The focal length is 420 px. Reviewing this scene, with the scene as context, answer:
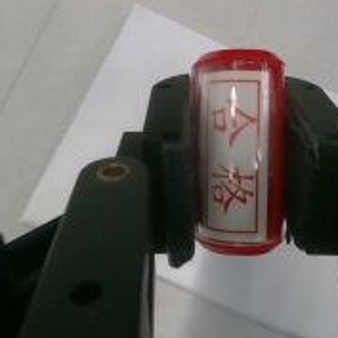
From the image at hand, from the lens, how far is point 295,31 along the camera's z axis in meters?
0.197

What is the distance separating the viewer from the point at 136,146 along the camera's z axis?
0.094 m

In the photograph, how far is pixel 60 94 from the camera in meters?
0.193

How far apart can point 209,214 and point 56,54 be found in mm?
133

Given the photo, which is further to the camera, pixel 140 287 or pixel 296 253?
pixel 296 253

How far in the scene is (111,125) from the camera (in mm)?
188

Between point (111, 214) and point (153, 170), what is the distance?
19 millimetres

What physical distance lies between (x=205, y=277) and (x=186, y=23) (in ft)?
0.389

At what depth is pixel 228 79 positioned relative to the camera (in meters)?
0.094

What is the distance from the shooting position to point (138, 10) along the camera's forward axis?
0.197 metres

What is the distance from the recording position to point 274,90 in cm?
9.4

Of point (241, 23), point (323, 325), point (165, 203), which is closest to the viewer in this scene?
point (165, 203)

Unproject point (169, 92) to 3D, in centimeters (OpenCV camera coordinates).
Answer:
(0.0, -1.9, 10.3)

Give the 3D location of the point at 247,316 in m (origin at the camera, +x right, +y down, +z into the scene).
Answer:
(0.033, 0.061, 0.174)

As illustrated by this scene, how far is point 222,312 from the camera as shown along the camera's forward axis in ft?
0.575

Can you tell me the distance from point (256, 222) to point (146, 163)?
0.099 ft

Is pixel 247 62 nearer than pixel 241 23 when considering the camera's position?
Yes

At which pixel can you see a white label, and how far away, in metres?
(235, 159), 0.095 metres
